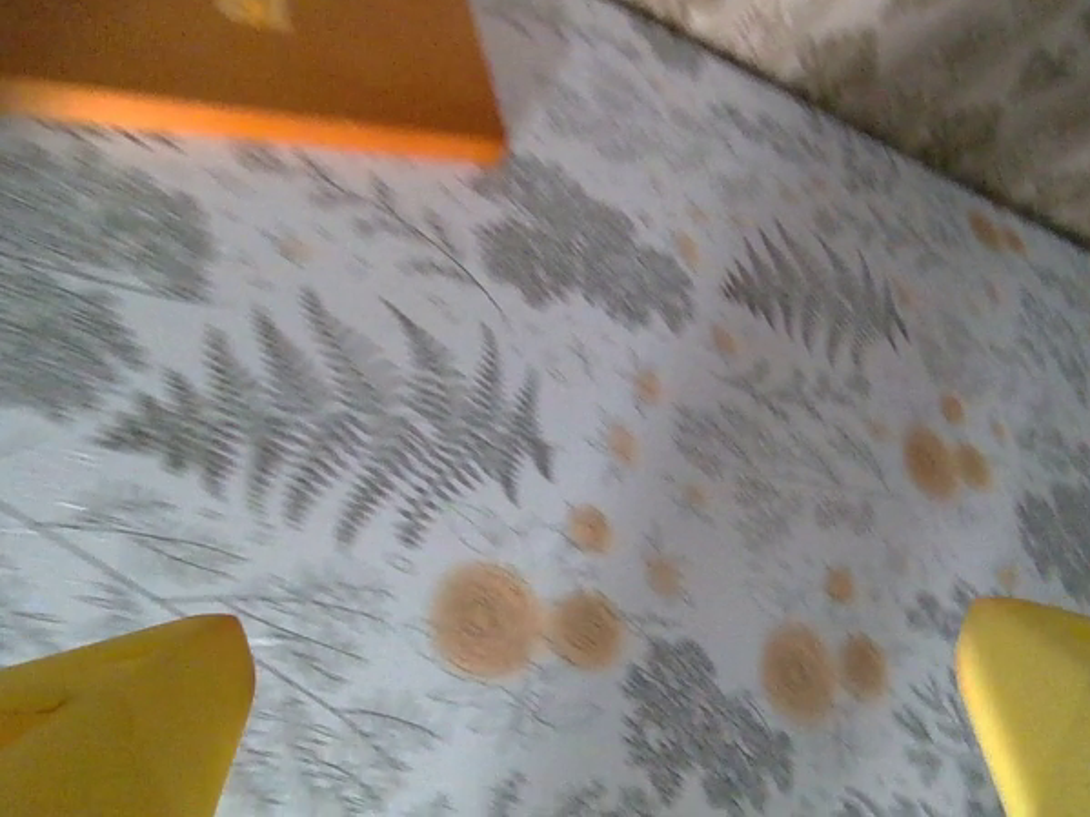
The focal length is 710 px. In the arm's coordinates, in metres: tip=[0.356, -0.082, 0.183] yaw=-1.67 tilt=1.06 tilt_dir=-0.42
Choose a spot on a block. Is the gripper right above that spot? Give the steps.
Block: pixel (239, 37)
Going straight down, the gripper lands at: (342, 726)
Error right in the image ≈ -0.089 m
Error up in the image ≈ 0.245 m
Image right, in the arm's axes = (cos(yaw), sin(yaw)) = (cos(-1.67), sin(-1.67)) = (-0.099, -0.995)
Image up, in the arm's axes = (-sin(yaw), cos(yaw)) = (0.995, -0.099)
Move = error right × image right + error up × image up = -0.089 × (-0.099, -0.995) + 0.245 × (0.995, -0.099) = (0.253, 0.064) m
New position = tip + move = (0.356, -0.082) + (0.253, 0.064) = (0.609, -0.018) m
Distance to move = √(0.253² + 0.064²) = 0.261 m
Lined up (within 0.02 m)? 0.261 ≥ 0.02, so no
